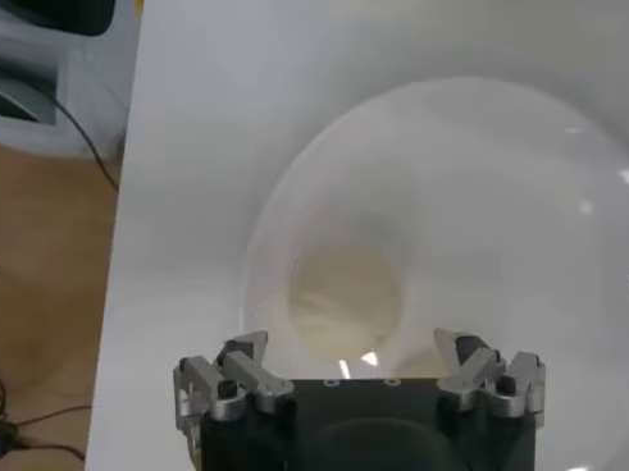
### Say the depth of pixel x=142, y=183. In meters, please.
0.31 meters or so.

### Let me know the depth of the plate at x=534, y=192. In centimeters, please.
Around 30 centimeters.

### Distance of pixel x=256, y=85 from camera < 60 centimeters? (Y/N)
Y

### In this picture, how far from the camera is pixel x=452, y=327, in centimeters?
Depth: 31 centimeters.

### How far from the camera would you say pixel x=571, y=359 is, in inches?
12 inches, roughly.

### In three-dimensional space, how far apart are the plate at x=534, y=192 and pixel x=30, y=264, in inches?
I get 42 inches.

